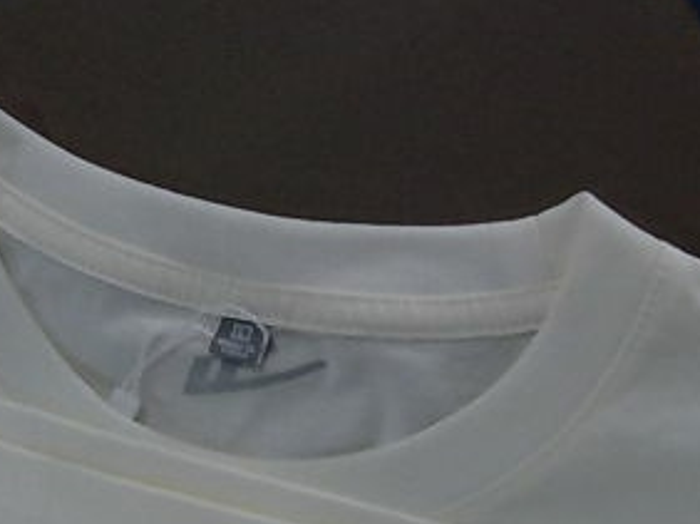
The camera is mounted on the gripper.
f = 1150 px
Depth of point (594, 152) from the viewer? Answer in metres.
Approximately 0.290 metres

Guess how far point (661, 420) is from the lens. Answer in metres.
Approximately 0.288 metres

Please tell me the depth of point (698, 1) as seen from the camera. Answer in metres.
Approximately 0.284 metres

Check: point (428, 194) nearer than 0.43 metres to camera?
Yes

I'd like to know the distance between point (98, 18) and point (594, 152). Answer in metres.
Approximately 0.138 metres

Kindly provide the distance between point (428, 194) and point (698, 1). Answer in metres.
Approximately 0.082 metres

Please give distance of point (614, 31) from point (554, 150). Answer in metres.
Approximately 0.033 metres

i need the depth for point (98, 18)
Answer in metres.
Approximately 0.315 metres

